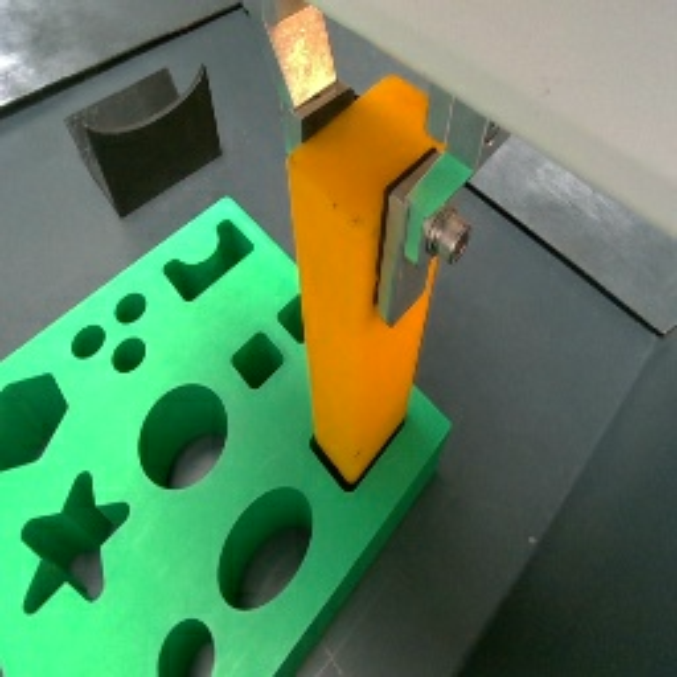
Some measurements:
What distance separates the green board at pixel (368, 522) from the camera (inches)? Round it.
~9 in
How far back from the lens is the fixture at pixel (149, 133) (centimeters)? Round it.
~39 cm
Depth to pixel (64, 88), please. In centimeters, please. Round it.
~52 cm
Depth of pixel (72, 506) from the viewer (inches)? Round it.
~9 in
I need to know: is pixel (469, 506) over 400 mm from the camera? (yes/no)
No
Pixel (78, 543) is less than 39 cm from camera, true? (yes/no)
Yes
